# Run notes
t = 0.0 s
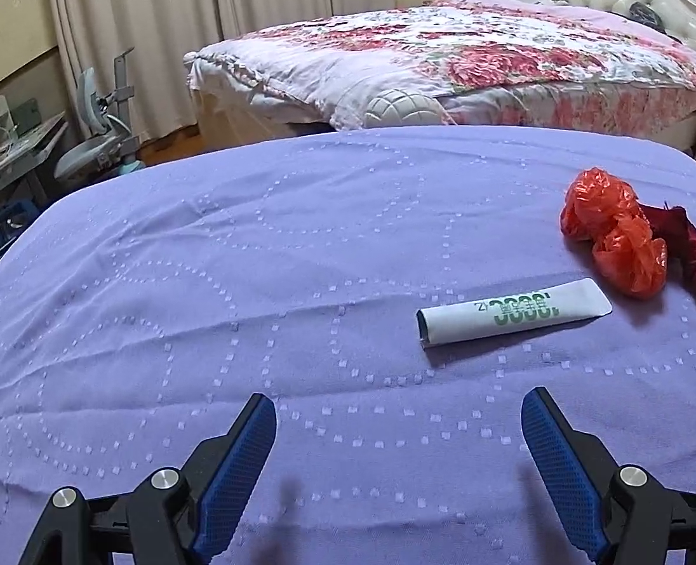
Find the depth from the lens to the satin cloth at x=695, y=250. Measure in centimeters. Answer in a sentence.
It's 15 centimeters away.

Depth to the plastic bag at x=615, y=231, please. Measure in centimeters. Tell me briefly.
Estimated at 15 centimeters.

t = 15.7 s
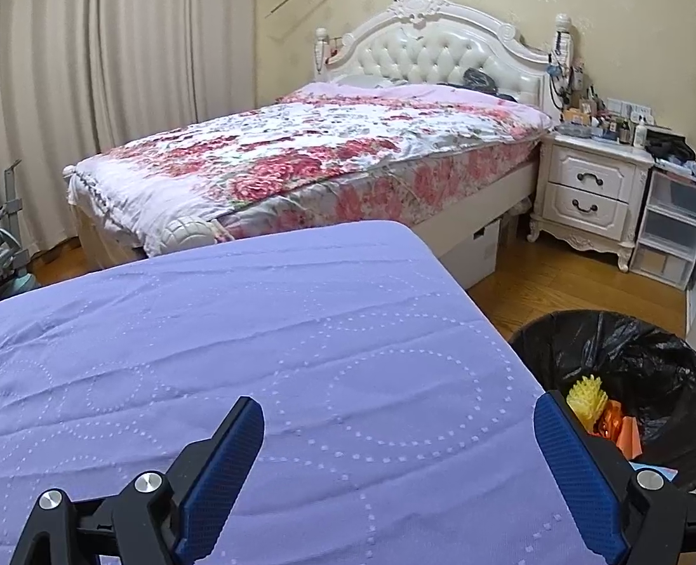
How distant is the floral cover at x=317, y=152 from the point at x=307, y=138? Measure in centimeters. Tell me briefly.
Looks like 21 centimeters.

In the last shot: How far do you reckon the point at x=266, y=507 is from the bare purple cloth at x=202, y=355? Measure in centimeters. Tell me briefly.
About 15 centimeters.

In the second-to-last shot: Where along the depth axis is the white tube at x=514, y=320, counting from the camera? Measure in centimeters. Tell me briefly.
Depth: 15 centimeters.

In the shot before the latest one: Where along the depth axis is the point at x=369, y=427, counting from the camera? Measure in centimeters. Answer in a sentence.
I'd say 14 centimeters.

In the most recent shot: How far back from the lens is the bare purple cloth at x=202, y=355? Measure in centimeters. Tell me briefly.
About 30 centimeters.

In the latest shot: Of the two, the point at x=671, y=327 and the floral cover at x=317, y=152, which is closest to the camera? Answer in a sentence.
The nearer one is the floral cover at x=317, y=152.

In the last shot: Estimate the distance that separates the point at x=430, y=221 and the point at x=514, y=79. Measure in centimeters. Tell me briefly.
Best guess: 134 centimeters.

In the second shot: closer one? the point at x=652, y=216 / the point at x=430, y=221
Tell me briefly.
The point at x=430, y=221, by the look of it.

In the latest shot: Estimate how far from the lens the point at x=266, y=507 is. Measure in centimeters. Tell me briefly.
Roughly 18 centimeters from the viewpoint.

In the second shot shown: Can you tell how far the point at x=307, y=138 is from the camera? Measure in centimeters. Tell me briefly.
103 centimeters, roughly.

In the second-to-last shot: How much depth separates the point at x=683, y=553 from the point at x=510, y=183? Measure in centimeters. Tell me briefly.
Approximately 18 centimeters.

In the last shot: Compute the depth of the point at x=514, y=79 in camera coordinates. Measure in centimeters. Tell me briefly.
178 centimeters or so.

